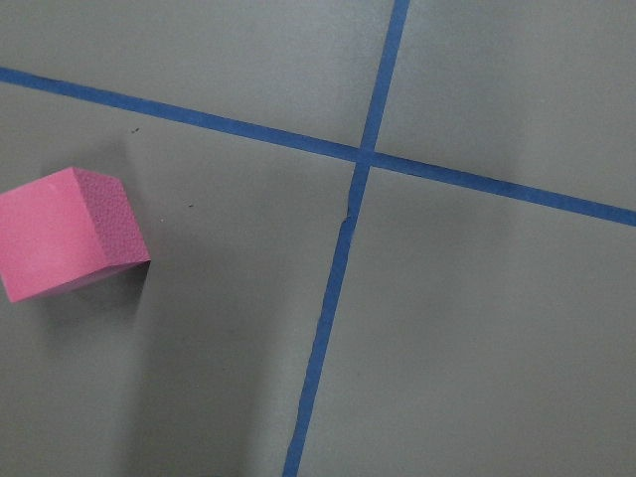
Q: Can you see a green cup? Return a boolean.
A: false
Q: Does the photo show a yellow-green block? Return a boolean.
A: false
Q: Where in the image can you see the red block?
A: (70, 234)
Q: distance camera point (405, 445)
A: approximately 314 millimeters
